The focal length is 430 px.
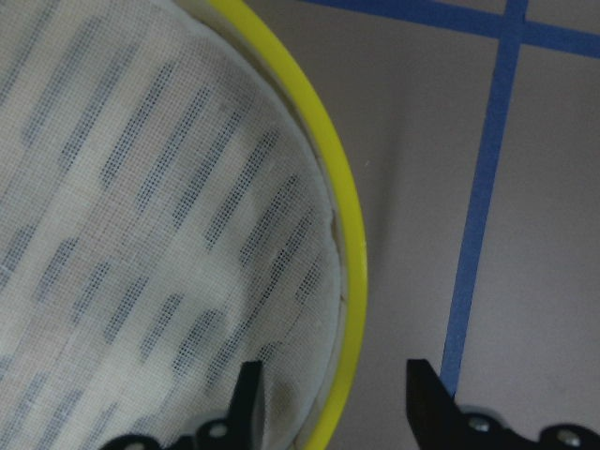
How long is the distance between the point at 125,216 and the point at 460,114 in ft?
0.470

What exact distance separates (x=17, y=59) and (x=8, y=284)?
77 mm

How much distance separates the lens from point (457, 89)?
0.611ft

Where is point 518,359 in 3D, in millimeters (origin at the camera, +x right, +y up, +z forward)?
(104, -67, 210)

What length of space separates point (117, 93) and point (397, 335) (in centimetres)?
15.3

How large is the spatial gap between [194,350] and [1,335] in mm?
68

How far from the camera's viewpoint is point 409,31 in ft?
0.591

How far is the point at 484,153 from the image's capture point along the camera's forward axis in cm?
19.2

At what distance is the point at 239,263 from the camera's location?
0.165m

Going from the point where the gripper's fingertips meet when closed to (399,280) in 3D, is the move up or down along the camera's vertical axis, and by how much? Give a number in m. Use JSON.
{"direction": "up", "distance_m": 0.033}

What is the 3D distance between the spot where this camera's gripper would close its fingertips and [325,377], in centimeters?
1.4

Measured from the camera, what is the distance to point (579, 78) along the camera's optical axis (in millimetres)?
192

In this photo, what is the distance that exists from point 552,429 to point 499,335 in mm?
106

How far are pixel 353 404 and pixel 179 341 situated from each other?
0.090 meters

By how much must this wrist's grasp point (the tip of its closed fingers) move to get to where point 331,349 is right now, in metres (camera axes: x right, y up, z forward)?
(-0.001, 0.013, 0.000)

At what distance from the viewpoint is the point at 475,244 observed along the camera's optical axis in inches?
7.81

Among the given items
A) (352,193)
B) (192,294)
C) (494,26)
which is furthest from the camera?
(494,26)

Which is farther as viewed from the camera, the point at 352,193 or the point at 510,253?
the point at 510,253

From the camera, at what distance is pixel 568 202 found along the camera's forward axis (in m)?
0.201

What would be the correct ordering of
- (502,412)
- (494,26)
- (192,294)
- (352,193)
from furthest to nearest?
(502,412) → (494,26) → (192,294) → (352,193)

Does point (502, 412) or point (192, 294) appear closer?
point (192, 294)

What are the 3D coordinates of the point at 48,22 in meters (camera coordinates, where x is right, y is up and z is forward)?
(-0.085, 0.066, 0.141)

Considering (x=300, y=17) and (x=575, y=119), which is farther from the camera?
(x=575, y=119)

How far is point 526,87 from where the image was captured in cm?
19.0

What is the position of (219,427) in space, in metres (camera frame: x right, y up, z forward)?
(-0.022, -0.052, 0.110)

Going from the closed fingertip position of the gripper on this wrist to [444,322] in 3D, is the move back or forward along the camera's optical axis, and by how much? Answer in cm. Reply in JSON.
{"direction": "forward", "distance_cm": 4.3}

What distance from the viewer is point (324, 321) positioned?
162mm
